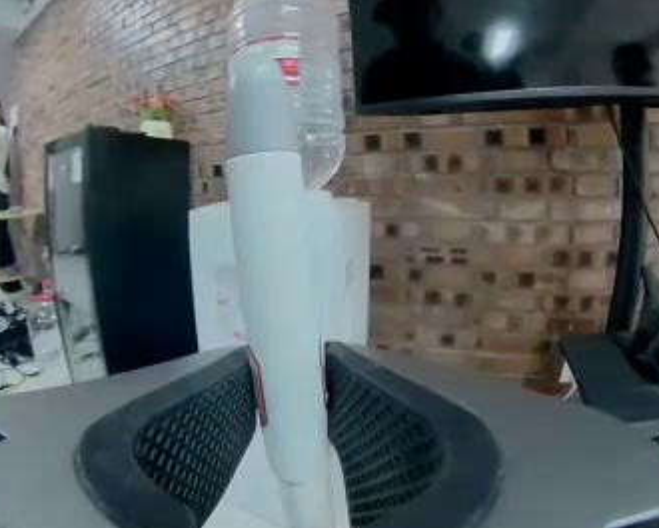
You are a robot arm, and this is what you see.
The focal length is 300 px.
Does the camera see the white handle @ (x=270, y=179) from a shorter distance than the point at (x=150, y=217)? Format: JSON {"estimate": true}
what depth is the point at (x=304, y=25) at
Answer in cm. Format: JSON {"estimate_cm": 45.9}
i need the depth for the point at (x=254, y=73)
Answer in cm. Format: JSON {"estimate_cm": 8.0}
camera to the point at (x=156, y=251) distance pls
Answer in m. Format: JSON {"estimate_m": 0.946}
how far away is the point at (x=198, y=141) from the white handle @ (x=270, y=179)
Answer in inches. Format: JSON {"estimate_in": 43.7}
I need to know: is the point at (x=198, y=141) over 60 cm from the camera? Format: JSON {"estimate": true}
